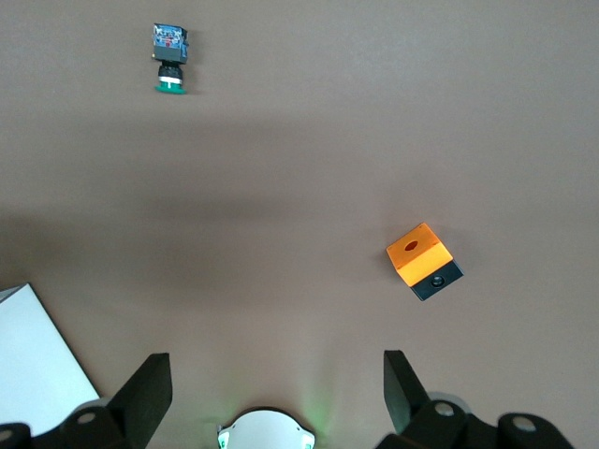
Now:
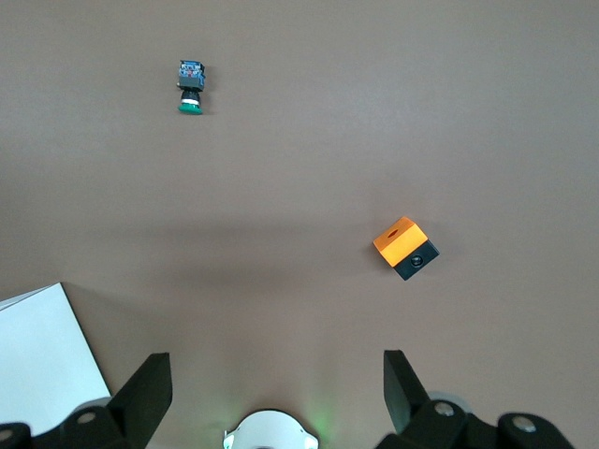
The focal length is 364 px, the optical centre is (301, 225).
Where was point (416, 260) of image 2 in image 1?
[437, 280]
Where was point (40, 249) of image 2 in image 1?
[1, 246]
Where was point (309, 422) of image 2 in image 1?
[306, 420]
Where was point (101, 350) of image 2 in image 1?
[84, 350]
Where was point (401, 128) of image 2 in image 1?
[431, 120]
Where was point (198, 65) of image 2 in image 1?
[179, 31]
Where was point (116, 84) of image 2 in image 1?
[72, 50]
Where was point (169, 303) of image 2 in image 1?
[156, 306]
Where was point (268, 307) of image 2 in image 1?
[265, 312]
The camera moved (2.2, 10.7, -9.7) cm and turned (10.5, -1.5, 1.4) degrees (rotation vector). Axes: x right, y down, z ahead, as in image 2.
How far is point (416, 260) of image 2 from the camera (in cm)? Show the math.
Match in image 1: (437, 280)
Lens distortion: small
Without the rotation = (437, 280) rotated by (-10.5, 1.5, -1.4) degrees = (457, 348)
Parallax in y = 348 - 260 = 88 px
Pixels from centre = 348 - 225 = 123 px
Depth = (focal length × move down - pixels from centre × move ahead) / parallax = (364 × 10.7 - 123 × (-9.7)) / 88 = (3894.8 - (-1193.1)) / 88 = 5087.9 / 88 = 57.8 cm
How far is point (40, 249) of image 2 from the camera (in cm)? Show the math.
Match in image 1: (1, 246)
Lens distortion: small
Without the rotation = (1, 246) rotated by (-10.5, 1.5, -1.4) degrees = (10, 321)
Parallax in y = 321 - 249 = 72 px
Pixels from centre = 321 - 225 = 96 px
Depth = (focal length × move down - pixels from centre × move ahead) / parallax = (364 × 10.7 - 96 × (-9.7)) / 72 = (3894.8 - (-931.2)) / 72 = 4826 / 72 = 67.0 cm
